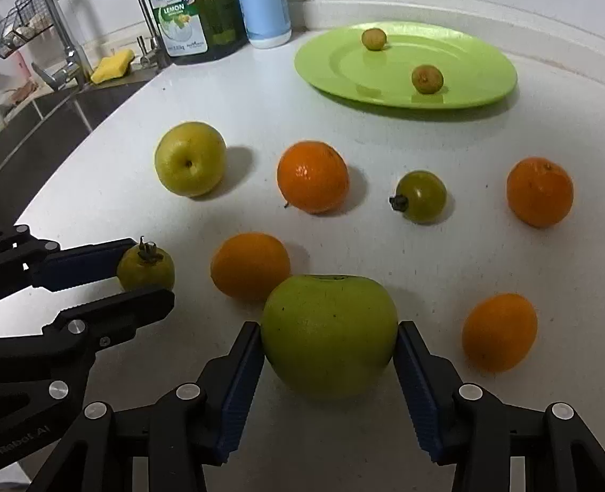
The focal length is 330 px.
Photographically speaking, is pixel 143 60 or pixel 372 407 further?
pixel 143 60

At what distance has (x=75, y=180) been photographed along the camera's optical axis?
0.883ft

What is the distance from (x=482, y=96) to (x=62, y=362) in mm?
301

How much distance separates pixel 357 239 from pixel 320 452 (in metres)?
0.108

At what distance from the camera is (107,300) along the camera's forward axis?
0.112 metres

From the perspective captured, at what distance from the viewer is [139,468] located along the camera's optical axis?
0.117 m

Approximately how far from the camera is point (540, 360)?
0.382 feet

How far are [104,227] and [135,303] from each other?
0.134 metres

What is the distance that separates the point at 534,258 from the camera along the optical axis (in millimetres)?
147

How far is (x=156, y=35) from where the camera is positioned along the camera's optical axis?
0.398 meters

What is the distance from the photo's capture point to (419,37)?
311 mm

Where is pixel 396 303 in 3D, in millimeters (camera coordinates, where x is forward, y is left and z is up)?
(149, -44, -27)

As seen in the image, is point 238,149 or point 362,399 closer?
point 362,399

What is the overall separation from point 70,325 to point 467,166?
231 mm

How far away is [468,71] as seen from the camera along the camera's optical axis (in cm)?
25.8

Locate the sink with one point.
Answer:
(19,150)

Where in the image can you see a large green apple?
[329, 333]

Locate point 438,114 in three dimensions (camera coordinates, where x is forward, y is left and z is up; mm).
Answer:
(231, -107, 105)

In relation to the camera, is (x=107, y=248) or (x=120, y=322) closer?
(x=120, y=322)
